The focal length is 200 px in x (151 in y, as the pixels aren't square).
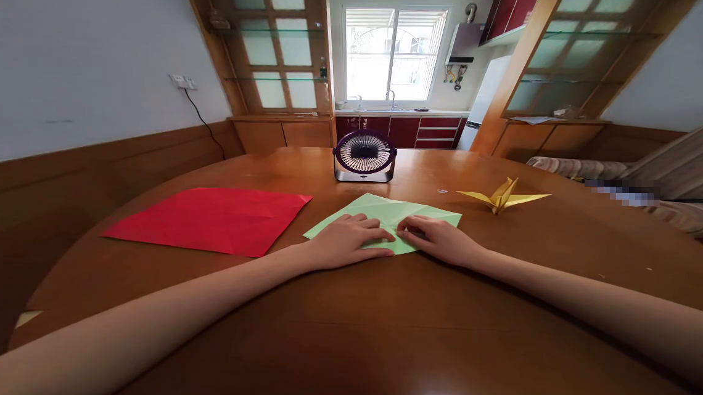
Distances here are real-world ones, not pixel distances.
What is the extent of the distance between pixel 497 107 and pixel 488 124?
0.624 ft

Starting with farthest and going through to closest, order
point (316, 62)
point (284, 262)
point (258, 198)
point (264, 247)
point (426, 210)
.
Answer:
point (316, 62) > point (258, 198) > point (426, 210) > point (264, 247) > point (284, 262)

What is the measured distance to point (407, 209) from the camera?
395 millimetres

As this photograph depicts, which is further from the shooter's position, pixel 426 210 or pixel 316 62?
pixel 316 62

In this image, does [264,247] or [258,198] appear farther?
[258,198]

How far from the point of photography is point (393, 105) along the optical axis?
9.779 ft

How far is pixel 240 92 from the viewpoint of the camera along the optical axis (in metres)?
1.682

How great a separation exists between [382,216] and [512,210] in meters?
0.279

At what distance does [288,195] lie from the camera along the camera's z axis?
0.456 m

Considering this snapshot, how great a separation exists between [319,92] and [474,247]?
1992mm

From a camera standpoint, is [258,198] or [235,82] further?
[235,82]

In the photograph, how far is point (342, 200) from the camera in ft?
1.484

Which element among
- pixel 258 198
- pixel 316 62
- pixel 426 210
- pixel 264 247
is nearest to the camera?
pixel 264 247

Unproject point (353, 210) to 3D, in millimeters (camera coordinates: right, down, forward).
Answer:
(5, 36, 400)

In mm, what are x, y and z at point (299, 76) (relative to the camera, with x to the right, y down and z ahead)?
(-435, -1370, 1628)

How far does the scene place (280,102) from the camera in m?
1.775

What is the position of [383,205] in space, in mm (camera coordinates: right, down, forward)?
(67, 22, 414)

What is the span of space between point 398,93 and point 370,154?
333.3 cm

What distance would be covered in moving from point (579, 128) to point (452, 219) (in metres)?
2.335

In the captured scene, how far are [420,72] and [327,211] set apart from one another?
14.507 ft

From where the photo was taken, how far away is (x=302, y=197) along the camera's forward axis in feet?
1.462

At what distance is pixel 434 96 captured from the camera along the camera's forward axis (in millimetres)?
3027

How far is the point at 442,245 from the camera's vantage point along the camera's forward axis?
10.40 inches
